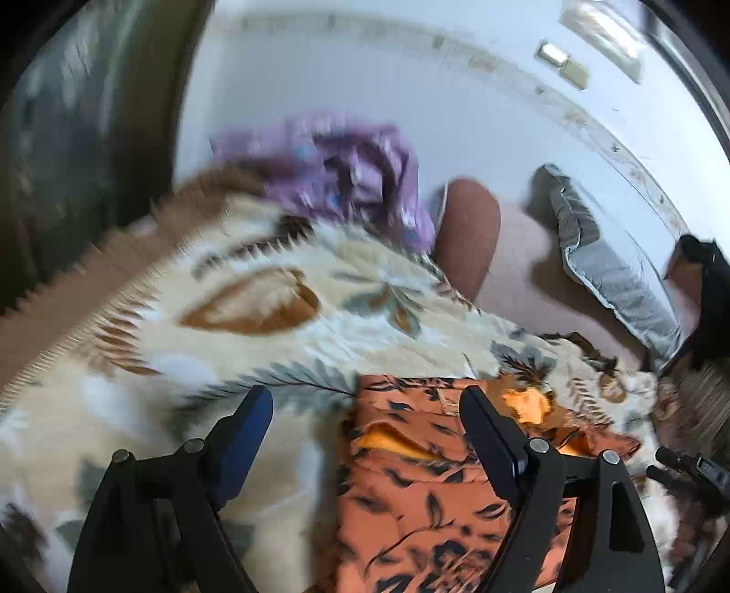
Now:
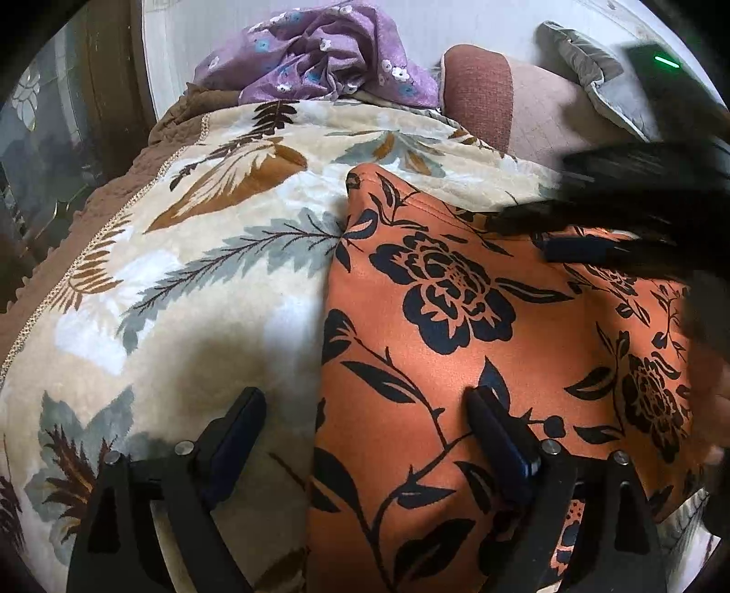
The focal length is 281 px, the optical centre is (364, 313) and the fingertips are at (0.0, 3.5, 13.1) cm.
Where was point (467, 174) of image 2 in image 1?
[438, 329]
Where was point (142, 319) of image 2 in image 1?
[186, 421]
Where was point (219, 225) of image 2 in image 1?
[249, 351]
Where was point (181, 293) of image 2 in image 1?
[222, 408]
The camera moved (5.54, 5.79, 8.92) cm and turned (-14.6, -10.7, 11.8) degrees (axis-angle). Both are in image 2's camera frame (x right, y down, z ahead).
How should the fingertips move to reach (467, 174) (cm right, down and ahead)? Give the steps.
In image 1: (438, 329)
Lens distortion: too large to triangulate
Depth by eye: about 27.6 cm
Right of the camera: about 11.9 cm
Down from the camera: about -15.9 cm
Offset = (right, down, depth) - fingertips = (11.9, -15.9, 27.6) - (0.0, 3.5, 13.1) = (11.9, -19.4, 14.5) cm
Between the fingers? no
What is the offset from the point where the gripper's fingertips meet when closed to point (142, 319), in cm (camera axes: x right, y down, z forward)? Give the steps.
In image 1: (186, 421)
Lens distortion: too large to triangulate
Depth by eye: about 14.1 cm
Right of the camera: about -14.5 cm
Down from the camera: about 0.4 cm
Offset = (right, down, depth) - fingertips = (-14.5, 0.4, 14.1) - (0.0, 3.5, 13.1) = (-14.5, -3.1, 1.0) cm
Between the fingers? no
